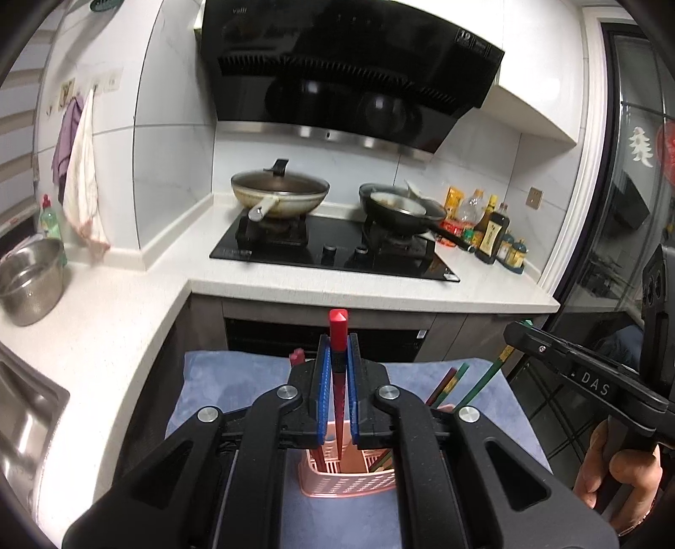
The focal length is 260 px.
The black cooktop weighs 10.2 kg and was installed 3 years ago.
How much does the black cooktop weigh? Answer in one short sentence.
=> The black cooktop weighs 10.2 kg.
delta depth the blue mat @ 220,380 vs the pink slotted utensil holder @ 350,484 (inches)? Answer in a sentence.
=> It's 7.1 inches farther away.
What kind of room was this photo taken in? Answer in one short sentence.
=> The photo was taken in a kitchen.
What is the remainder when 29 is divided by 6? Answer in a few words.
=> The remainder is 5
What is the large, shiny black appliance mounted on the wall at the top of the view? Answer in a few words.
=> A range hood
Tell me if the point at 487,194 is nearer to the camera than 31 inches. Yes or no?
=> No
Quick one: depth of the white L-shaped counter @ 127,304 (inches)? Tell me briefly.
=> 16.3 inches or so.
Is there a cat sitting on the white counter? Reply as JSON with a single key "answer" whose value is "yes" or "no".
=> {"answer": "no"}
